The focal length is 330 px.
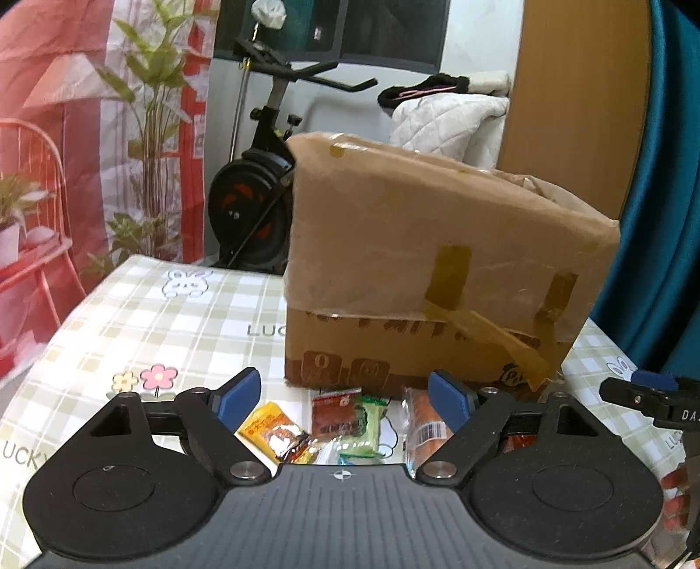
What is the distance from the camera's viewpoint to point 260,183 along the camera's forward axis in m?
1.191

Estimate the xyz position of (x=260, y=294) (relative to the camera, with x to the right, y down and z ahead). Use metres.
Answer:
(-0.127, -0.005, 0.457)

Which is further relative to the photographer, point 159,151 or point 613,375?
point 159,151

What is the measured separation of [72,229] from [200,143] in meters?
0.510

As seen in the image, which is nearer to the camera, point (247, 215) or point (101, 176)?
point (101, 176)

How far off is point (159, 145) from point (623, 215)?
123.3cm

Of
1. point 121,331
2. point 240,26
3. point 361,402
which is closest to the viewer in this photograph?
point 361,402

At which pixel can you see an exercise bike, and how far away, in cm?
(263, 175), 117.3 cm

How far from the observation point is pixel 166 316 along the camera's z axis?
37.9cm

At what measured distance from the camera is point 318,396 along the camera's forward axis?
317mm

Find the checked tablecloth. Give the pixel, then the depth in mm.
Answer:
(166, 315), 381 mm

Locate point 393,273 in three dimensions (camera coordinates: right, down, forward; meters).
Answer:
(0.033, -0.019, 0.248)

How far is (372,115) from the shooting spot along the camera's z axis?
122.2cm

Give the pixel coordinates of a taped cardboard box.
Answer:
[438, 280]

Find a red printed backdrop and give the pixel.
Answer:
[66,131]

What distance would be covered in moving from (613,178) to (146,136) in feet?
3.917

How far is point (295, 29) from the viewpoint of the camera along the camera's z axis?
1.264 metres

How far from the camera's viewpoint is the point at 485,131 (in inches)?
29.50

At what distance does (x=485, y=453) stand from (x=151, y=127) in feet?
3.400

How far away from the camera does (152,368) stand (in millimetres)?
303

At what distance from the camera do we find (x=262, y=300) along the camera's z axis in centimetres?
44.6
